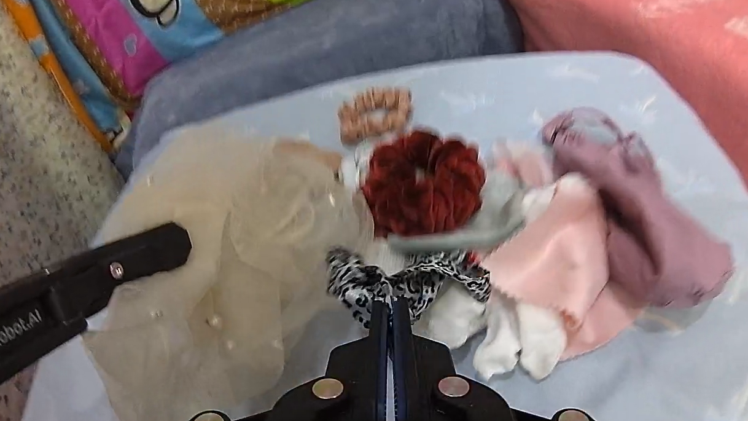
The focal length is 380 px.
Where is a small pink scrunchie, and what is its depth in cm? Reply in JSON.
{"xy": [375, 110], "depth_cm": 34.5}
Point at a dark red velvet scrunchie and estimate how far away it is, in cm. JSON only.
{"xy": [420, 190], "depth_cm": 19.4}
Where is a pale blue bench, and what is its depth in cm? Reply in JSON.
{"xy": [696, 393], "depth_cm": 13.2}
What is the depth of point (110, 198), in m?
0.70
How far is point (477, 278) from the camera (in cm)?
15.7
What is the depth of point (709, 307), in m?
0.16
